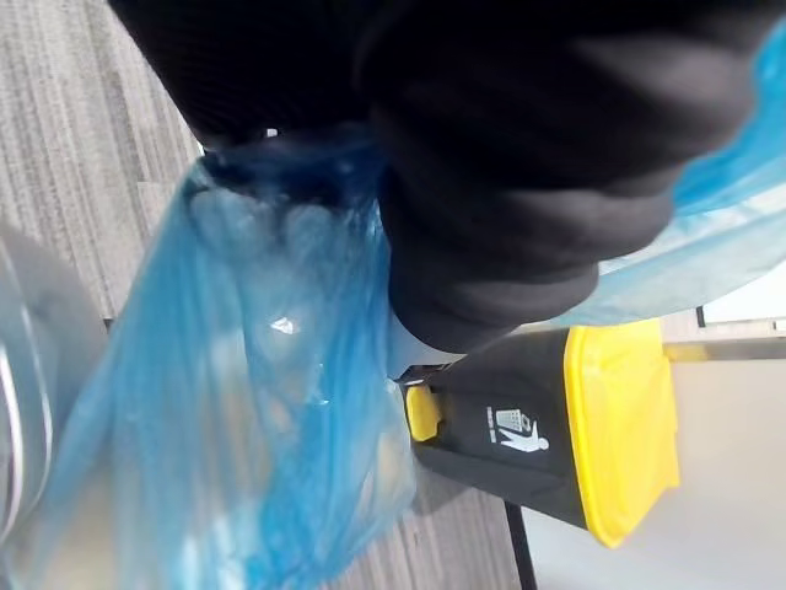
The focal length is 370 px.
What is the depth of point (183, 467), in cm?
9.0
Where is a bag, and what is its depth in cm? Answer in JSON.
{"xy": [181, 457], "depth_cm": 9.0}
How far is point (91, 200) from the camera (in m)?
0.520
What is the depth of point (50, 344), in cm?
9.8
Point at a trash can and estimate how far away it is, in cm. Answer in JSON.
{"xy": [555, 420], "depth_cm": 55.5}
